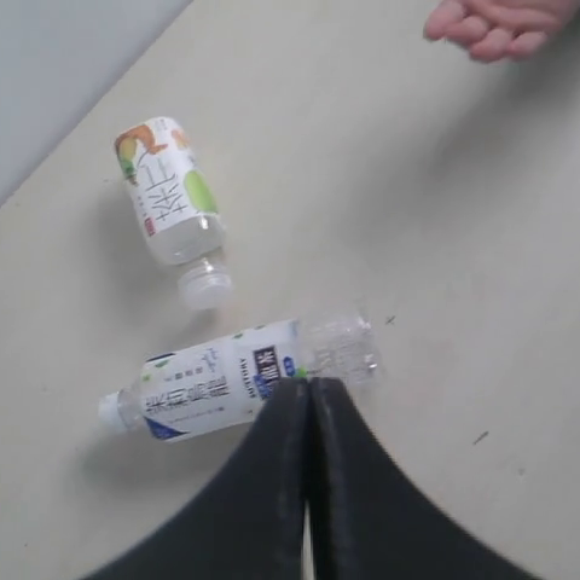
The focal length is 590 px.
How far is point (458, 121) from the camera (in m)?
0.525
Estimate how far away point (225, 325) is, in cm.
49.1
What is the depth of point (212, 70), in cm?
60.5
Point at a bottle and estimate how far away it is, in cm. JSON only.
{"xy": [174, 204], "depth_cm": 47.1}
